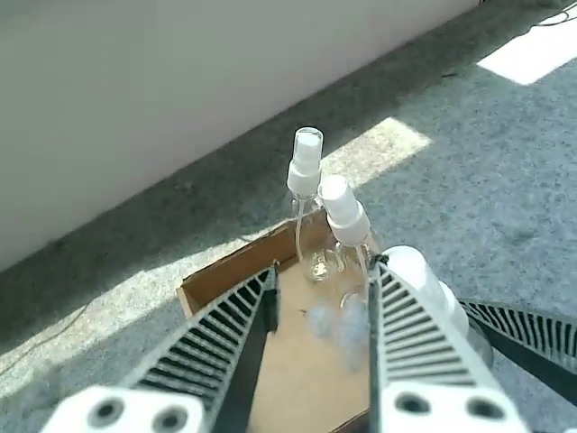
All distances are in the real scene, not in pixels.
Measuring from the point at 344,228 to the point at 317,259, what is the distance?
0.439ft

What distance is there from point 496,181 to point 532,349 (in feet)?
0.88

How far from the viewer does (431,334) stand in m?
0.10

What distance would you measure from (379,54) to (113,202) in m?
0.39

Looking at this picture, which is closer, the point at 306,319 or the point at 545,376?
the point at 545,376

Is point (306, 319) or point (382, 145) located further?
point (382, 145)

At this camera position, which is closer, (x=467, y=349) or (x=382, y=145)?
(x=467, y=349)

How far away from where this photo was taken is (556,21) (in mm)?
531

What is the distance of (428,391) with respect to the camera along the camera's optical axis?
0.251ft

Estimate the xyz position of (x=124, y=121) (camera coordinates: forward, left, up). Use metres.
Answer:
(0.418, 0.167, 0.097)

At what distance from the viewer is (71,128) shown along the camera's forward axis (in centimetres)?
39.3

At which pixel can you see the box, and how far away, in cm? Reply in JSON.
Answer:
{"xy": [225, 276], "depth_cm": 34.6}

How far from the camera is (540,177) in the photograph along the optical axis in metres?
0.38

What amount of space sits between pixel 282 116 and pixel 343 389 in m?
0.34

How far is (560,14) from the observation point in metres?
0.54

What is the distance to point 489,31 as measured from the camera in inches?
21.49

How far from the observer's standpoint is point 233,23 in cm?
41.9

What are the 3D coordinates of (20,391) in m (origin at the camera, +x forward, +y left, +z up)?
(0.343, 0.227, -0.149)
